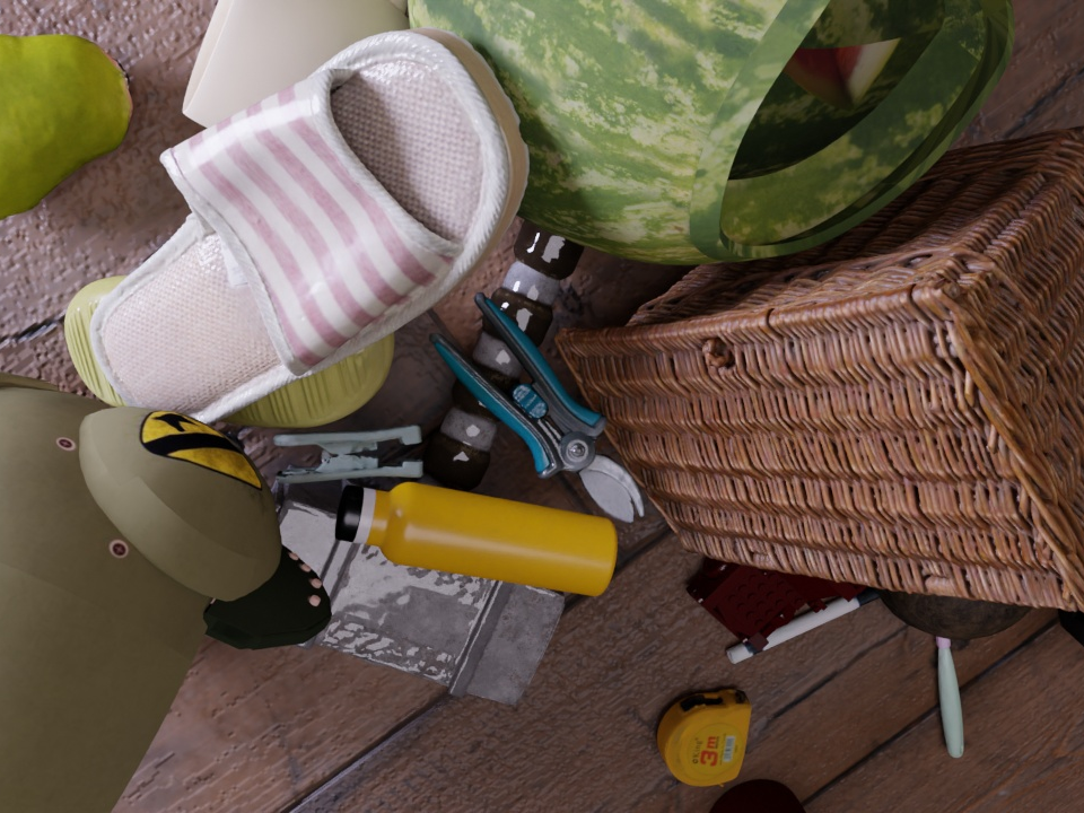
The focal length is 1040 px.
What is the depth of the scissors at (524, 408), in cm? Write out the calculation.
Opposite edges: (477, 294), (642, 516)
True size parallel to the image plane ≈ 14.7 cm
Size in the image = √((642 − 477)² + (516 − 294)²) = 277 px
Distance = focal length × true size ÷ size in the image = 1040 × 14.7 ÷ 277 = 55.2 cm
